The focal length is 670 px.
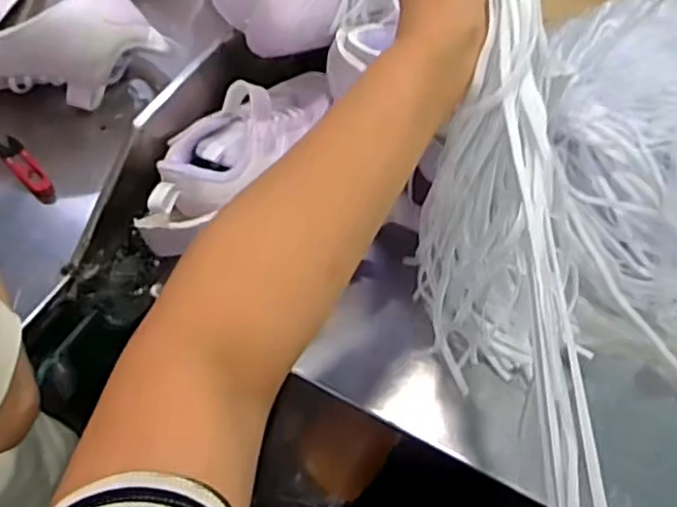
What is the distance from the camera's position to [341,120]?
1.130 ft

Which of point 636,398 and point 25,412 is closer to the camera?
point 25,412

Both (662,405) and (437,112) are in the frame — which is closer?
(437,112)

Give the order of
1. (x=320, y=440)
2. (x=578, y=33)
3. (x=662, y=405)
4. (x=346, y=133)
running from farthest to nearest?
(x=320, y=440) > (x=578, y=33) > (x=662, y=405) > (x=346, y=133)

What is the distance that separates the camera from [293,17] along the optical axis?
570 mm

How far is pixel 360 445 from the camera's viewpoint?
1143mm

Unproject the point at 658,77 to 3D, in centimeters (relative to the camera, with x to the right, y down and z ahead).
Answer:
(25.8, -14.2, 54.2)

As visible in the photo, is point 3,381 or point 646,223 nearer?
point 3,381

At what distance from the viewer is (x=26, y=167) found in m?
0.659

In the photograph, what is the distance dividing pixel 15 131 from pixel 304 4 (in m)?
0.371

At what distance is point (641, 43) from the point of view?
543 mm

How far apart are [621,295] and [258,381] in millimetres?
368

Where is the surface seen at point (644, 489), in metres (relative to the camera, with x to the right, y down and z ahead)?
(0.233, 0.179, 0.509)

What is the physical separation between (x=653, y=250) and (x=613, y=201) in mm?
53

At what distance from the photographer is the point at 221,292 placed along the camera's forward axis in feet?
1.059

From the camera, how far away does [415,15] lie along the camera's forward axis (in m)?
0.363

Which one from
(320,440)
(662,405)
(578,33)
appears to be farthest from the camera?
(320,440)

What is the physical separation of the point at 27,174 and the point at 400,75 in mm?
458

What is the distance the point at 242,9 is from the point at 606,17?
0.320m

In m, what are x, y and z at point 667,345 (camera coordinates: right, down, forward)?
(0.273, 0.077, 0.556)

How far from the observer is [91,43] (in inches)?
25.48

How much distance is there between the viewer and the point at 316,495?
3.831 ft

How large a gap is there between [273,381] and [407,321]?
0.266 meters
